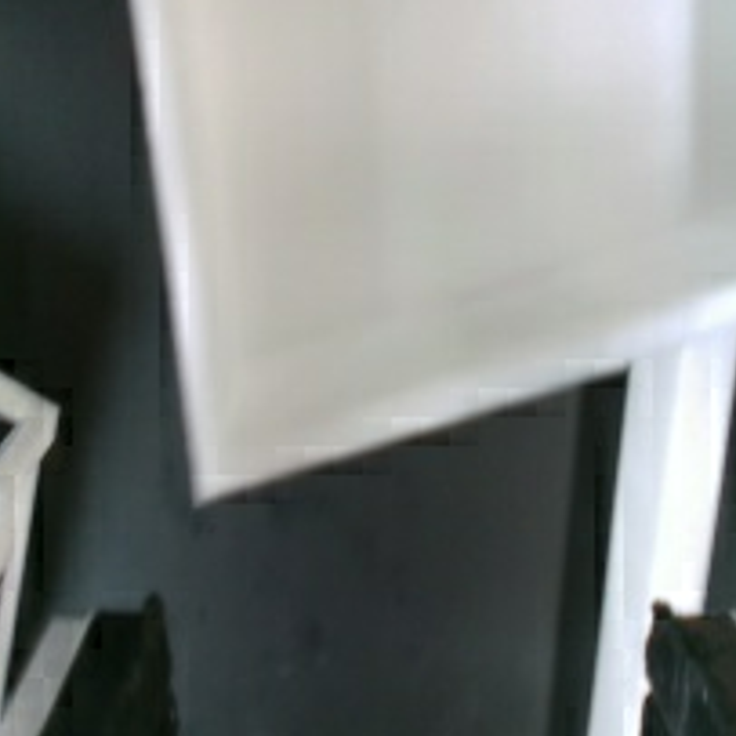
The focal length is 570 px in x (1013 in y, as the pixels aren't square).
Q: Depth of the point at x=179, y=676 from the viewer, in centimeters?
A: Somewhere near 23.6 cm.
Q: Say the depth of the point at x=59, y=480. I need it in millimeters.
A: Somewhere near 218 mm.
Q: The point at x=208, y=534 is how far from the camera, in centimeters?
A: Maybe 22.6 cm.
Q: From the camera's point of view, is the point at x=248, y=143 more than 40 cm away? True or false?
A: False.
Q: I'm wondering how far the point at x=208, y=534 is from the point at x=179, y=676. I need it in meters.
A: Looks like 0.038 m.
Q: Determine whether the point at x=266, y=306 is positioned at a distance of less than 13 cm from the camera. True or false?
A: False.
